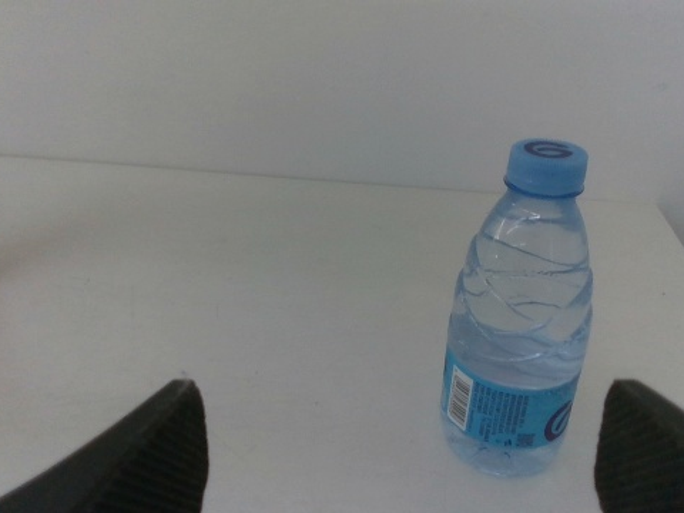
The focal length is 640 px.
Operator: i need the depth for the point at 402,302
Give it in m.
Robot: 0.450 m.
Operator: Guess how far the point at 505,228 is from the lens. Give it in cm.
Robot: 26.3 cm.
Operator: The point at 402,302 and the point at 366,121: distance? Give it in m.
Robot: 0.225 m.
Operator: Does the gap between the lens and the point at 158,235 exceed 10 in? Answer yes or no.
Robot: Yes.
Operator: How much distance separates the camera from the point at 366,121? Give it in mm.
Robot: 607 mm.
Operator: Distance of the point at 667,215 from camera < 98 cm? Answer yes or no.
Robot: Yes.
